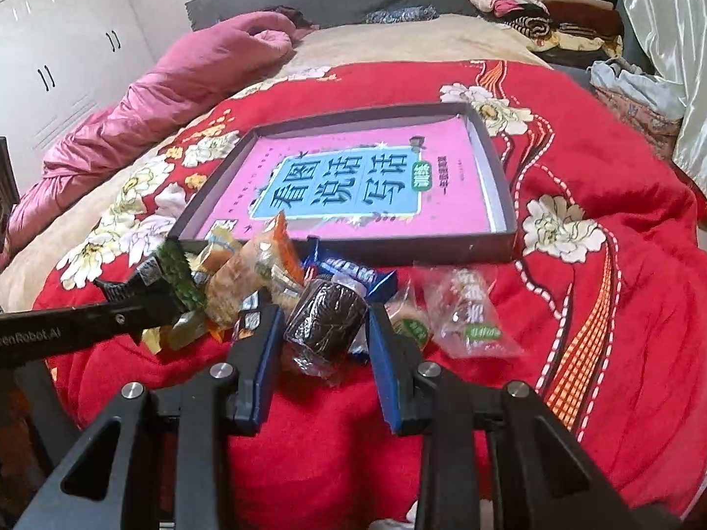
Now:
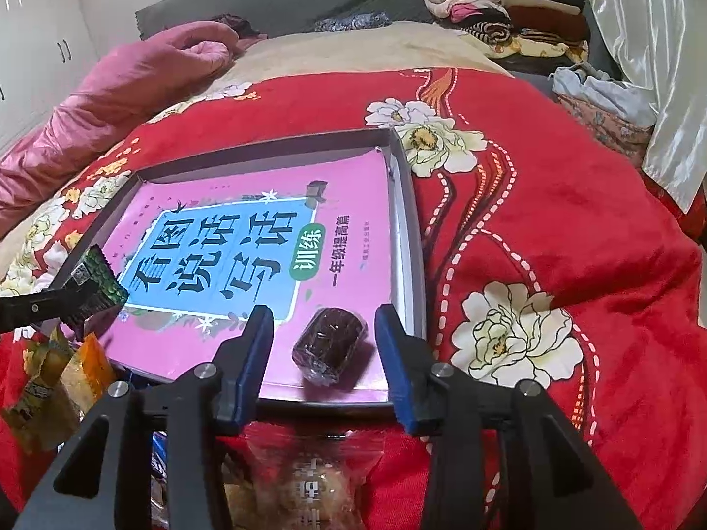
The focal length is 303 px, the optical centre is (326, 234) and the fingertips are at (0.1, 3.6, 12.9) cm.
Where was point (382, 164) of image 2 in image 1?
[462, 126]
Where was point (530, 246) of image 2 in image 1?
[565, 174]
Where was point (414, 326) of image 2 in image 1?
[503, 214]
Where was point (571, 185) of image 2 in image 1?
[593, 143]
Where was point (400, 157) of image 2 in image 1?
[477, 121]
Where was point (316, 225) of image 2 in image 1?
[423, 162]
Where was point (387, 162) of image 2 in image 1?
[466, 125]
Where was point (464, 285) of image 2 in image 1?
[527, 194]
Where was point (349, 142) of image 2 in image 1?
[437, 111]
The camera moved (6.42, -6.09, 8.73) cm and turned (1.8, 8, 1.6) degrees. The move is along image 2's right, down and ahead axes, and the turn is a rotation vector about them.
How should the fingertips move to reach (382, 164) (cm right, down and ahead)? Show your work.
Match in image 1: (462, 126)
Lens distortion: too large to triangulate
Estimated depth ≈ 24.9 cm
Right of the camera ≈ 4.7 cm
Down from the camera ≈ -6.0 cm
From the fingertips = (right, down, depth) − fingertips = (4.7, -6.0, 24.9) − (0.1, 3.6, 12.9) = (4.6, -9.6, 12.0) cm
Is that point where the fingertips would close? no
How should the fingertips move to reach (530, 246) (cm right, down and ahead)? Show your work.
Match in image 1: (565, 174)
Lens distortion: too large to triangulate
Estimated depth ≈ 15.5 cm
Right of the camera ≈ 12.5 cm
Down from the camera ≈ 0.7 cm
From the fingertips = (right, down, depth) − fingertips = (12.5, 0.7, 15.5) − (0.1, 3.6, 12.9) = (12.4, -2.9, 2.6) cm
Is that point where the fingertips would close? no
